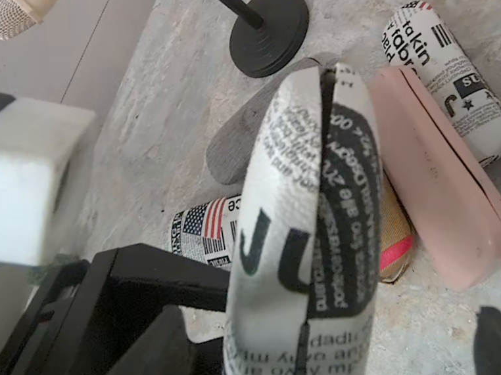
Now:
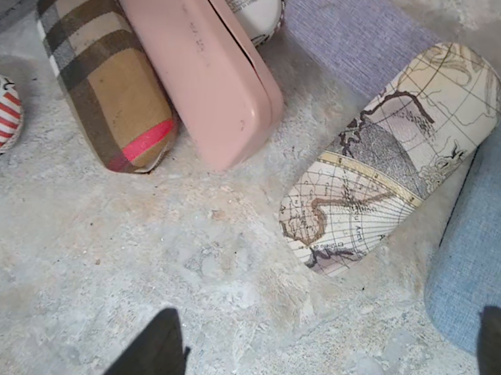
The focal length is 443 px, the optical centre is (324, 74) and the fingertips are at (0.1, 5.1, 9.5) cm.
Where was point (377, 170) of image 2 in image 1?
out of view
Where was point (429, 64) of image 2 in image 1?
out of view
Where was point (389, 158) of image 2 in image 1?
out of view
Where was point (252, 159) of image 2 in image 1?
[489, 280]
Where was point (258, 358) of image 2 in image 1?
out of view
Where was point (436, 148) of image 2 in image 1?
out of view
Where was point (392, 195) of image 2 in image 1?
out of view
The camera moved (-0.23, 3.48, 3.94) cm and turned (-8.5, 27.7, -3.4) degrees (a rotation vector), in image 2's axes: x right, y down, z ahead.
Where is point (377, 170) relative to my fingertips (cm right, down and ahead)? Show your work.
Same point in image 1: out of view, so can't triangulate
Depth by eye ≈ 26.7 cm
Right of the camera ≈ 3.2 cm
Down from the camera ≈ 5.4 cm
From the fingertips = (right, down, depth) − fingertips = (3.2, 5.4, 26.7) − (0.1, 5.1, 9.5) = (3.1, 0.3, 17.2) cm
Between the fingers? no
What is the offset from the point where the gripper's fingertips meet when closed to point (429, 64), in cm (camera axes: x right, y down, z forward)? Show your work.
Same point in image 1: out of view, so can't triangulate
Depth by eye ≈ 26.4 cm
Right of the camera = (x − centre x) × depth ÷ focal length = (429 − 324) × 26.4 ÷ 443 = 6.3 cm
Down from the camera = (y − centre y) × depth ÷ focal length = (64 − 74) × 26.4 ÷ 443 = -0.6 cm
From the fingertips = (right, down, depth) − fingertips = (6.3, -0.6, 26.4) − (0.1, 5.1, 9.5) = (6.2, -5.7, 16.9) cm
Between the fingers? no
